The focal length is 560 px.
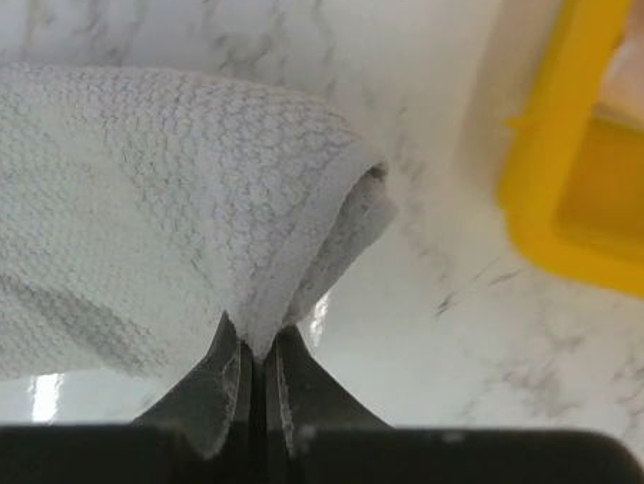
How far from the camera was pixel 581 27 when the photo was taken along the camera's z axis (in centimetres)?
18.6

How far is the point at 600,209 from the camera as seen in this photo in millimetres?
256

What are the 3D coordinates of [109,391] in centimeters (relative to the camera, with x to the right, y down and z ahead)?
(-10.0, 7.0, 25.3)

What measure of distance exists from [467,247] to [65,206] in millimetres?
172

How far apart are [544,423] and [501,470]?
0.269 meters

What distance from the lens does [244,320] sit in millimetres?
126

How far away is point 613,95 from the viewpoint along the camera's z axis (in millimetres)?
215

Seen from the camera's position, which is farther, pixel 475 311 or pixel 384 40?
pixel 475 311

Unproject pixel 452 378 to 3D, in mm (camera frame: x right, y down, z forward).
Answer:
(60, 64, 267)

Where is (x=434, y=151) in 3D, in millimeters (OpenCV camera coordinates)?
(48, -39, 248)

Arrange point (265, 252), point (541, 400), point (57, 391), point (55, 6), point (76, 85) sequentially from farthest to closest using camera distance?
1. point (541, 400)
2. point (57, 391)
3. point (55, 6)
4. point (76, 85)
5. point (265, 252)

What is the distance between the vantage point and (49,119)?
0.664ft

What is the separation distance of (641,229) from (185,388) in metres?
0.236

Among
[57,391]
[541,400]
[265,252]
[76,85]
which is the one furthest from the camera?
[541,400]

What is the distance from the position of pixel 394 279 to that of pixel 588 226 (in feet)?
0.287

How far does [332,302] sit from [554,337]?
104mm

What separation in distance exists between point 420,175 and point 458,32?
0.061 metres

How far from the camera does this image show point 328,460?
0.034 m

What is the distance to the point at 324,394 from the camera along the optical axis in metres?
0.090

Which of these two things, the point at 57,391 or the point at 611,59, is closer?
the point at 611,59

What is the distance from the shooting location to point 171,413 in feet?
0.261

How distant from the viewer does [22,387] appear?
250mm
